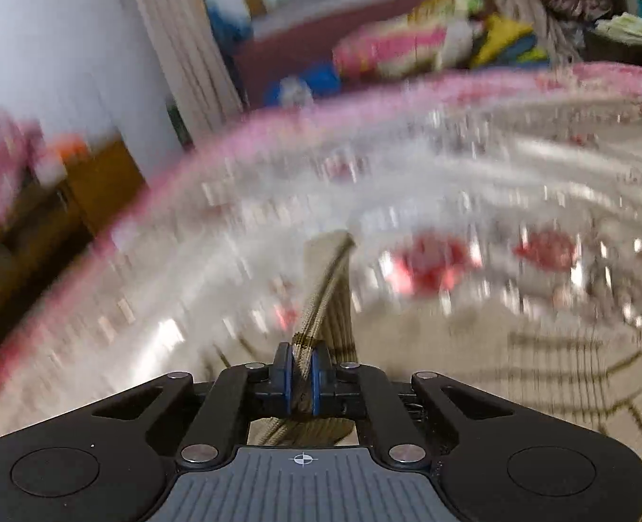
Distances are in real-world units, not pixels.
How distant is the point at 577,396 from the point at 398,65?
4.804 ft

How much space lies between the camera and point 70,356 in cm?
46.0

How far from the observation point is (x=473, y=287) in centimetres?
31.9

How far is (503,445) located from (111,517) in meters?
0.07

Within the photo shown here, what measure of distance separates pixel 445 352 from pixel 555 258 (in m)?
0.17

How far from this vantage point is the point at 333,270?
0.15 metres

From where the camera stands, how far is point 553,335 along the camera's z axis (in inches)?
9.41

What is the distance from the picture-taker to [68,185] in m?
1.06

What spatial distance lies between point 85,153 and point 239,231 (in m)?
1.05

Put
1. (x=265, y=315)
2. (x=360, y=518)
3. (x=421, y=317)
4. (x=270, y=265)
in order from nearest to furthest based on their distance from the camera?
(x=360, y=518), (x=421, y=317), (x=265, y=315), (x=270, y=265)

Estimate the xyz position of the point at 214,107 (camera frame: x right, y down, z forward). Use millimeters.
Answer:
(-658, -964, 2012)

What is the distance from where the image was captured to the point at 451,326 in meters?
0.29

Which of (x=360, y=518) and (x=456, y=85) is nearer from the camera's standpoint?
(x=360, y=518)

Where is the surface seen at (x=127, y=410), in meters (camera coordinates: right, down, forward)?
(-0.044, 0.034, 0.068)

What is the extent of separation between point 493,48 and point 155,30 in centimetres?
195.0

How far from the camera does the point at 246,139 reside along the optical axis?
1081 mm

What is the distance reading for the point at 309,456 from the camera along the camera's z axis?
0.06 metres

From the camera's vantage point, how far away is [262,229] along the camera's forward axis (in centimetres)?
53.0

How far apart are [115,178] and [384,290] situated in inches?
52.13

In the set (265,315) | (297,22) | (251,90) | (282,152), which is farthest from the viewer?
(251,90)

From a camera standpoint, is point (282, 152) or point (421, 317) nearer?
point (421, 317)

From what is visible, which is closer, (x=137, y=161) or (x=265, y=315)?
(x=265, y=315)

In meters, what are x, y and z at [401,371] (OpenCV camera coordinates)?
(0.065, 0.088, 0.271)
